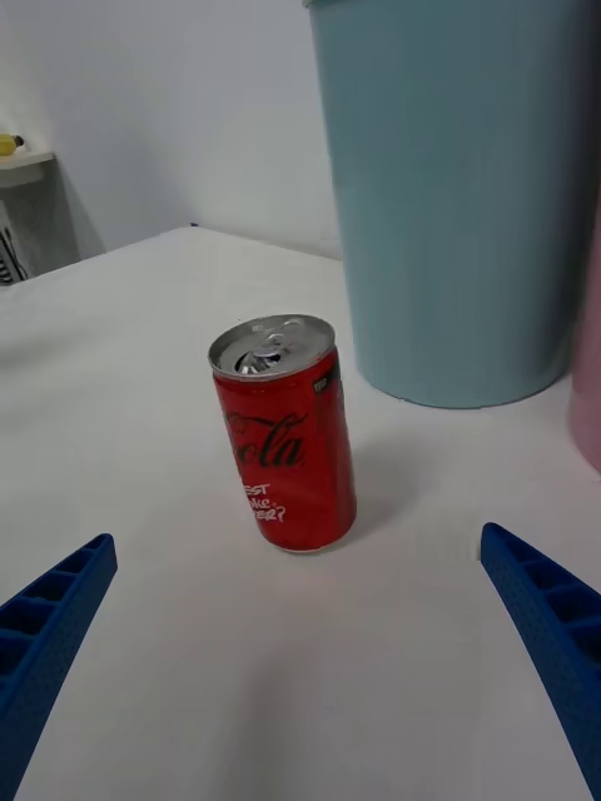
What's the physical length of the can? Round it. 0.11 m
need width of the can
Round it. 0.05 m
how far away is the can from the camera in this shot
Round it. 0.19 m
